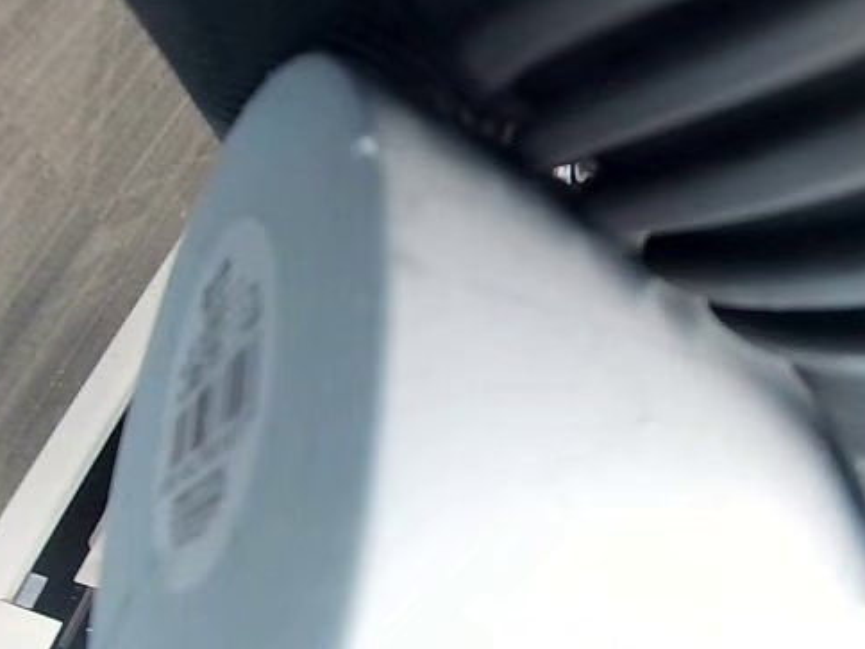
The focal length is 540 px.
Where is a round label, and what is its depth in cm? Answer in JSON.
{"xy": [226, 340], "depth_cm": 6.7}
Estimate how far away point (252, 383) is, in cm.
6.0
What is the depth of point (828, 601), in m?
0.071
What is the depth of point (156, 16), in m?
0.065
